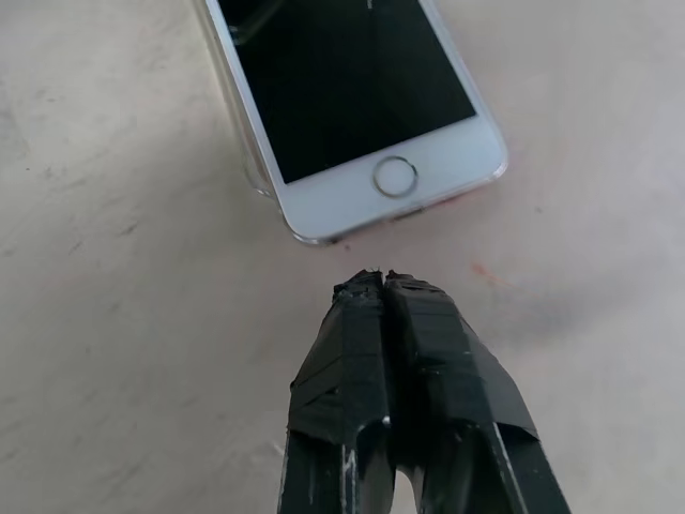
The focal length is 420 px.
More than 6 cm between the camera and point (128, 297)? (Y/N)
Y.
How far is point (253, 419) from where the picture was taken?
10.4 cm.
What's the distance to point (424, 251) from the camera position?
11.2 cm.
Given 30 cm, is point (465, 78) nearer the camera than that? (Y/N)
Y.
